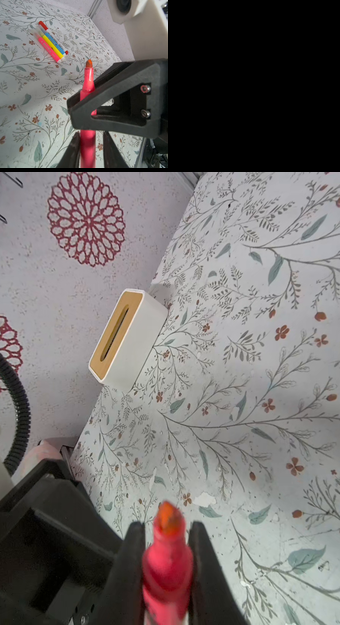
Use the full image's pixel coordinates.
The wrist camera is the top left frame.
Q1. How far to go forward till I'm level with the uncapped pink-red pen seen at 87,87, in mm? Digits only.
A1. 14

